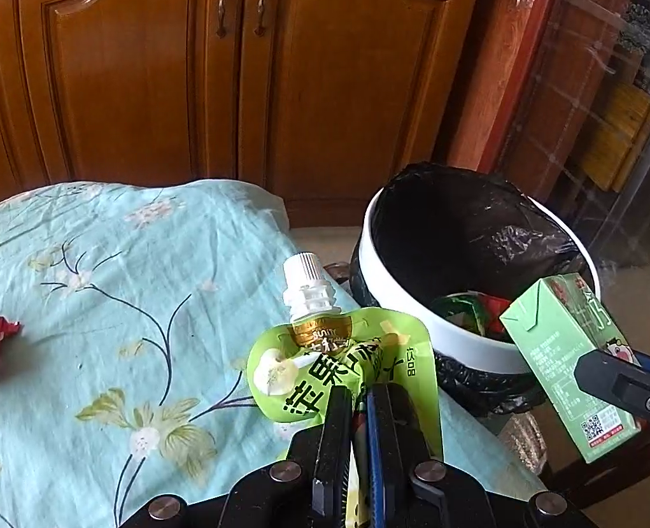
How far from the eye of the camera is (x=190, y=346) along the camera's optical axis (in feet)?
0.757

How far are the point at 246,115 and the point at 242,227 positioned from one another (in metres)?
0.535

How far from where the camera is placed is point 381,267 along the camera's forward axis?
0.837ft

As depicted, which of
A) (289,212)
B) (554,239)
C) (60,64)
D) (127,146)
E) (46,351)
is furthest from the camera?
(289,212)

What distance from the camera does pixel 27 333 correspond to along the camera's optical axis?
218 millimetres

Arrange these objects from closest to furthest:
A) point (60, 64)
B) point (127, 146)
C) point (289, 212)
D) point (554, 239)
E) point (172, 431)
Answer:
point (172, 431) → point (554, 239) → point (60, 64) → point (127, 146) → point (289, 212)

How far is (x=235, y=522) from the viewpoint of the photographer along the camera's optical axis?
60 mm

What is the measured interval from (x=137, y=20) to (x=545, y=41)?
29.08 inches

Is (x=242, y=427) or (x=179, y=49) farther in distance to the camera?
(x=179, y=49)

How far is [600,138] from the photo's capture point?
2.928 ft

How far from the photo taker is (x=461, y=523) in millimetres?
57

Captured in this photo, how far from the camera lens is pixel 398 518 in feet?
0.212

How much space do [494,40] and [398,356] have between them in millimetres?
864

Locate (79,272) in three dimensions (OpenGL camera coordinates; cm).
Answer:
(-19.0, -0.3, -26.2)

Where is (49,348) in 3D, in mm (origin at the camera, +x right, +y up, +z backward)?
(-187, -52, -213)

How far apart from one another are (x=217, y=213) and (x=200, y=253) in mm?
47

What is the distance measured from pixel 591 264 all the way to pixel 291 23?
25.48 inches

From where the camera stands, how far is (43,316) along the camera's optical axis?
0.230 meters

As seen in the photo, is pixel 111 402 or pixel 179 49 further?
pixel 179 49

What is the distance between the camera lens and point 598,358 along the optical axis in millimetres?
125

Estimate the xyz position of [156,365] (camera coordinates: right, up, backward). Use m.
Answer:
(-0.103, -0.059, -0.217)

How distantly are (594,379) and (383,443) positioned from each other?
102mm

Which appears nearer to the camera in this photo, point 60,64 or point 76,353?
point 76,353
